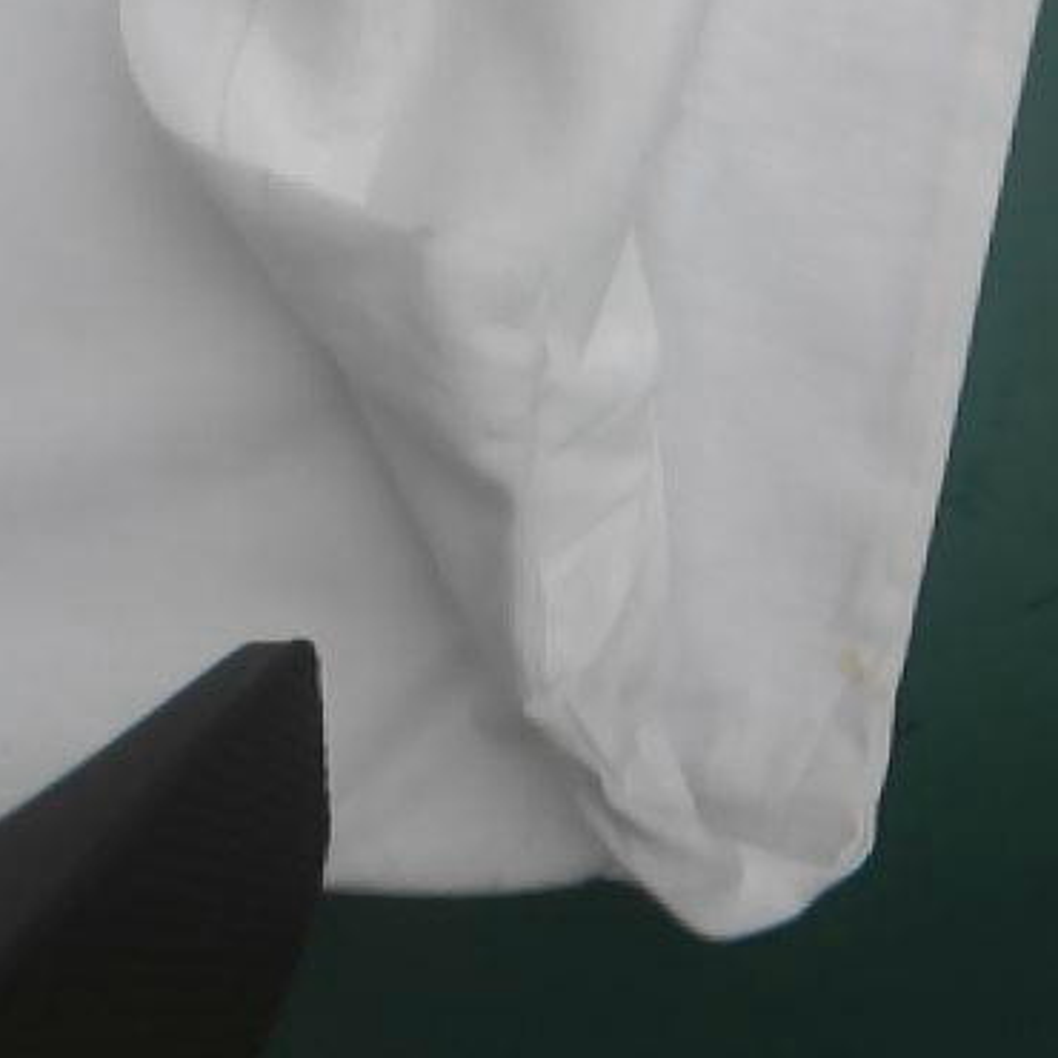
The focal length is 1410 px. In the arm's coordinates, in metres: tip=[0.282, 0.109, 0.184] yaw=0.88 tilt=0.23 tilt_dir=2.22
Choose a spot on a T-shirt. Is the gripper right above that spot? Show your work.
T-shirt: pixel (21, 330)
Where the gripper would land: (674, 492)
Gap right in the image ≈ -0.093 m
Gap up in the image ≈ 0.025 m
Image right, in the arm's axes = (cos(yaw), sin(yaw)) = (cos(0.88), sin(0.88)) = (0.637, 0.771)
Image up, in the arm's axes = (-sin(yaw), cos(yaw)) = (-0.771, 0.637)
Move = gap right × image right + gap up × image up = -0.093 × (0.637, 0.771) + 0.025 × (-0.771, 0.637) = (-0.079, -0.056) m
New position = tip + move = (0.282, 0.109) + (-0.079, -0.056) = (0.203, 0.053) m
Distance to move = √((-0.079)² + (-0.056)²) = 0.097 m
Lined up (within 0.02 m)? 0.097 ≥ 0.02, so no
